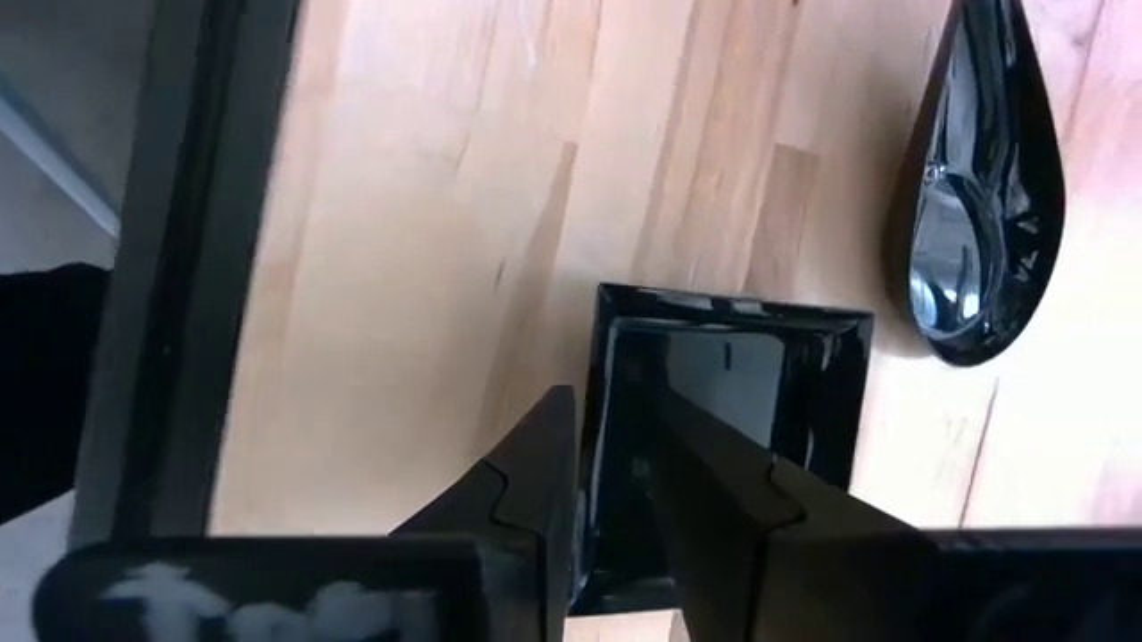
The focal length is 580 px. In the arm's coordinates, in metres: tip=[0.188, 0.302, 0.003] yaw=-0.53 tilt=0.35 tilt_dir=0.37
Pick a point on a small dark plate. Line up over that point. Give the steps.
Small dark plate: pixel (762, 359)
Going straight down, the gripper lands at: (624, 415)
Gap right in the image ≈ 0.027 m
Gap up in the image ≈ 0.011 m
Image right, in the arm's axes = (cos(yaw), sin(yaw)) = (cos(-0.53), sin(-0.53)) = (0.863, -0.506)
Image up, in the arm's axes = (-sin(yaw), cos(yaw)) = (0.506, 0.863)
Move = gap right × image right + gap up × image up = 0.027 × (0.863, -0.506) + 0.011 × (0.506, 0.863) = (0.029, -0.004) m
Target = tip + move = (0.188, 0.302) + (0.029, -0.004) = (0.217, 0.298) m
Distance to move = √(0.029² + (-0.004)²) = 0.029 m
Lined up before the move (within 0.02 m)? 0.029 ≥ 0.02, so no
